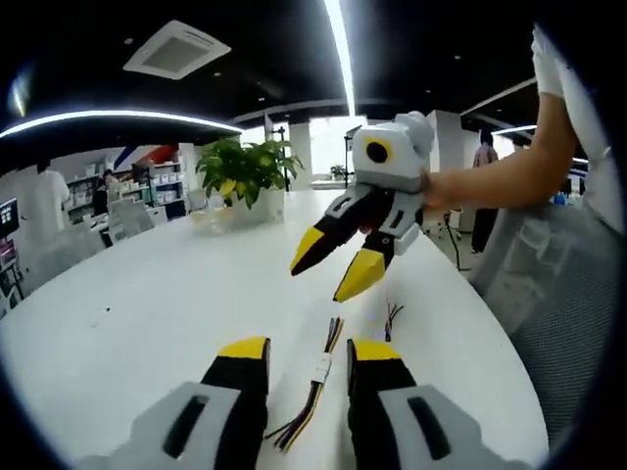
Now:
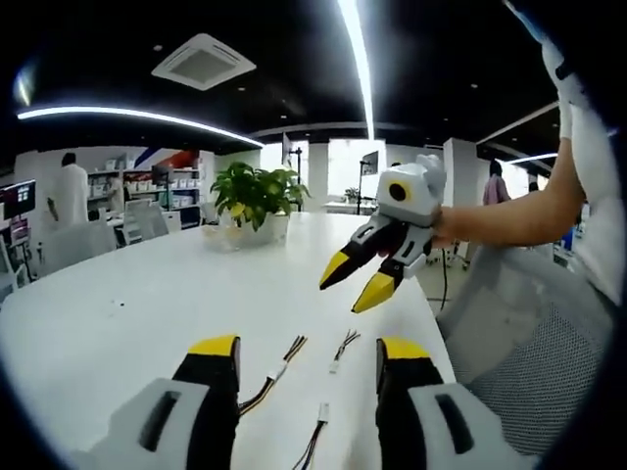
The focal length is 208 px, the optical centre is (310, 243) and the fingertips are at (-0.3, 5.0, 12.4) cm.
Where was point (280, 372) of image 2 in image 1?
[326, 369]
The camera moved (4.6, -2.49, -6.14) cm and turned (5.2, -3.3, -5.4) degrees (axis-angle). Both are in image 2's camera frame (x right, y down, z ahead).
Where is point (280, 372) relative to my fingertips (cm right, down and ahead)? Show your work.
Match in image 1: (326, 369)
Lens distortion: too large to triangulate
Depth ≈ 21.1 cm
Right of the camera ≈ -3.5 cm
Down from the camera ≈ 15.3 cm
From the fingertips = (right, down, depth) - fingertips = (-3.5, 15.3, 21.1) - (-0.3, 5.0, 12.4) = (-3.2, 10.3, 8.7) cm
Between the fingers? no
